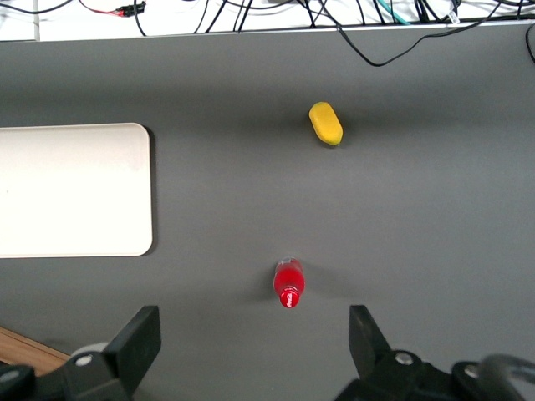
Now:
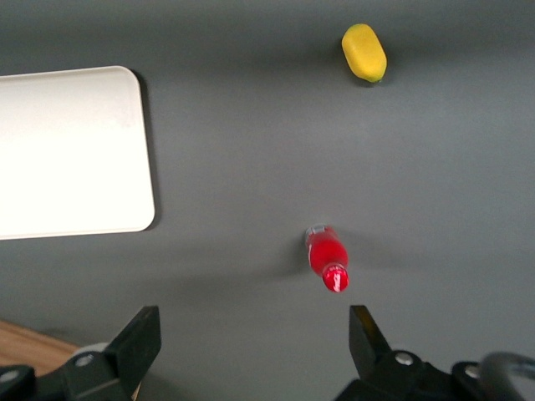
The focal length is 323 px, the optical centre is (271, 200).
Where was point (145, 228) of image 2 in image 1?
[143, 253]
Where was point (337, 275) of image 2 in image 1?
[289, 294]
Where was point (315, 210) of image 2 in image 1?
[285, 245]
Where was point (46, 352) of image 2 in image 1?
[45, 359]
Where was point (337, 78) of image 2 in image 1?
[306, 141]
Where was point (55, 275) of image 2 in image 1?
[62, 291]
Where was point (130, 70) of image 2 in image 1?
[143, 126]
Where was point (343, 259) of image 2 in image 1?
[300, 284]
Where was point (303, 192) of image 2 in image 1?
[276, 230]
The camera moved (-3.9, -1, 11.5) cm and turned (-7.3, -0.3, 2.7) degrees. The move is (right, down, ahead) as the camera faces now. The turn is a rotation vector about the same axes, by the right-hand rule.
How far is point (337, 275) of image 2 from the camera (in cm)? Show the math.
Match in image 1: (289, 294)
Lens distortion: small
Corrected for the turn = (289, 294) rotated by (7.3, 0.3, -2.7) degrees = (294, 250)
Parallax in x = 294 - 337 = -43 px
Pixels from centre = 294 - 271 = 23 px
Depth = (focal length * move right - pixels from centre * move ahead) / parallax = (323 * (-3.9) - 23 * 11.5) / (-43) = (-1259.7 - 264.5) / (-43) = -1524.2 / (-43) = 35.4 cm
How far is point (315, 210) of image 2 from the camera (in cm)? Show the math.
Match in image 1: (285, 245)
Lens distortion: small
Corrected for the turn = (285, 245) rotated by (7.3, 0.3, -2.7) degrees = (288, 203)
Parallax in x = 288 - 315 = -27 px
Pixels from centre = 288 - 271 = 17 px
Depth = (focal length * move right - pixels from centre * move ahead) / parallax = (323 * (-3.9) - 17 * 11.5) / (-27) = (-1259.7 - 195.5) / (-27) = -1455.2 / (-27) = 53.9 cm
